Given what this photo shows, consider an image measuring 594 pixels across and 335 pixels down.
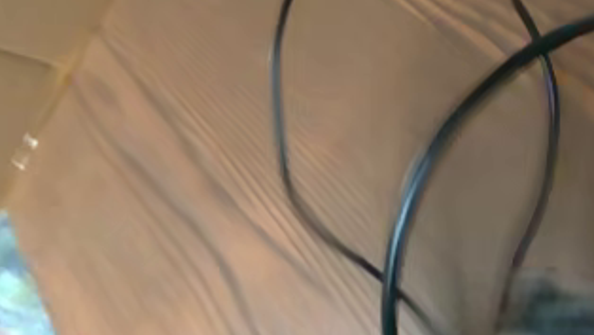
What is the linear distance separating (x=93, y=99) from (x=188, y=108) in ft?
0.556

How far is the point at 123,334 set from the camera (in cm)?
56.1

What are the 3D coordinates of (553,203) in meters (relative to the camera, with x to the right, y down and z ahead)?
(0.135, 0.018, 0.350)

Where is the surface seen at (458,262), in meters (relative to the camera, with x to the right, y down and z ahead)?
(0.092, 0.054, 0.378)

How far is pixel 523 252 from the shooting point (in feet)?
1.169

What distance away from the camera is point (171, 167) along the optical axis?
55.9 centimetres

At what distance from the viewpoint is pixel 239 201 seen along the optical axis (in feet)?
1.631

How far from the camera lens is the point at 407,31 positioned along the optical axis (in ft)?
1.393

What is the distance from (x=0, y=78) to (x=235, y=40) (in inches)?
12.96

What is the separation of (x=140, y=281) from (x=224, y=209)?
12.0 centimetres

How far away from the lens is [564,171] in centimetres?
34.9

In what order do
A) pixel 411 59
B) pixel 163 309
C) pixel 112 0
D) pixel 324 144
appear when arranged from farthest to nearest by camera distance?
pixel 112 0 > pixel 163 309 > pixel 324 144 > pixel 411 59

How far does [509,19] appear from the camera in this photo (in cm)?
38.1

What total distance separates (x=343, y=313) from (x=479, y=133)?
0.145m

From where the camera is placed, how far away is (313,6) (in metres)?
0.480

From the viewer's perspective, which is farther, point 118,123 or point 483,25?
point 118,123

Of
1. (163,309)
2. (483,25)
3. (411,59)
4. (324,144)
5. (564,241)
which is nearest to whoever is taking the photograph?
(564,241)

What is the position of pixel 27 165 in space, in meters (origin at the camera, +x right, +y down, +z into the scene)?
(-0.340, -0.001, 0.739)

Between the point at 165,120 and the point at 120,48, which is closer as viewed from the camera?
the point at 165,120

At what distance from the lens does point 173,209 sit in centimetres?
54.7

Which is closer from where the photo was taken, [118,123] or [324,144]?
[324,144]

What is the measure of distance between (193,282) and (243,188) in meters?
0.093

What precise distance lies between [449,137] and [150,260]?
11.67 inches
